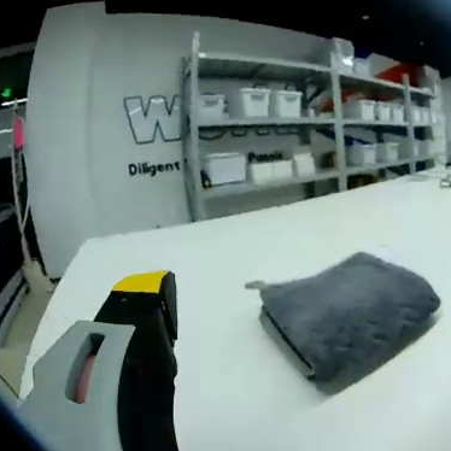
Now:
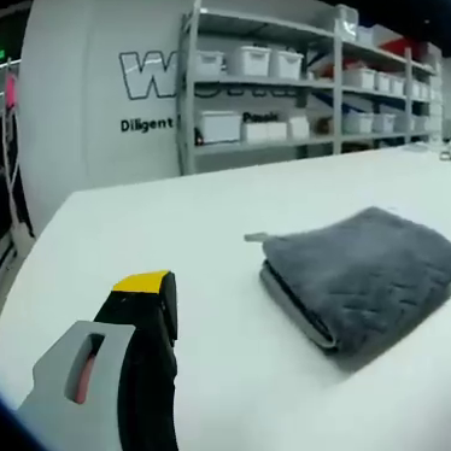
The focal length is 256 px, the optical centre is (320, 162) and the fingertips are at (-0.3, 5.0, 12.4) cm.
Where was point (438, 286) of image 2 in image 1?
[411, 323]
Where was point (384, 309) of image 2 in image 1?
[356, 344]
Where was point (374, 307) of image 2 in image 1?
[348, 342]
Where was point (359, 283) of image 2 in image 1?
[337, 323]
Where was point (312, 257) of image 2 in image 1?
[300, 302]
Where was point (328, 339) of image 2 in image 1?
[310, 369]
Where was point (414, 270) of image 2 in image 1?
[388, 310]
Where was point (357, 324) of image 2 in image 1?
[331, 357]
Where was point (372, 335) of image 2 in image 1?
[347, 366]
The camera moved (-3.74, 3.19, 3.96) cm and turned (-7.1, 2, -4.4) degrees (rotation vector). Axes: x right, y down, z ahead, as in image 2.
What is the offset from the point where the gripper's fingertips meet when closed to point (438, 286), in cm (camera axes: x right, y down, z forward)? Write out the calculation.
Match in image 1: (411, 323)
Lens distortion: large, but it has little effect on this depth
With the camera's turn undone = (411, 323) rotated by (7.1, -2, 4.4) degrees = (385, 286)
Disparity in x = 385 - 438 = -53 px
Pixels from centre = 385 - 320 = 65 px
Depth = (focal length * move right - pixels from centre * move ahead) / disparity = (256 * (-3.74) - 65 * 3.96) / (-53) = (-957.44 - 257.4) / (-53) = -1214.84 / (-53) = 22.9 cm
Right of the camera ≈ 12.6 cm
Down from the camera ≈ 13.3 cm
From the fingertips = (right, down, depth) - fingertips = (12.6, 13.3, 22.9) - (-0.3, 5.0, 12.4) = (12.9, 8.3, 10.5) cm
Is that point where the fingertips would close? no
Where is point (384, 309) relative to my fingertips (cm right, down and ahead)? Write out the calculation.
Match in image 1: (356, 344)
Lens distortion: too large to triangulate
Depth by eye ≈ 18.3 cm
Right of the camera ≈ 5.3 cm
Down from the camera ≈ 12.3 cm
From the fingertips = (right, down, depth) - fingertips = (5.3, 12.3, 18.3) - (-0.3, 5.0, 12.4) = (5.6, 7.3, 5.9) cm
Is that point where the fingertips would close? no
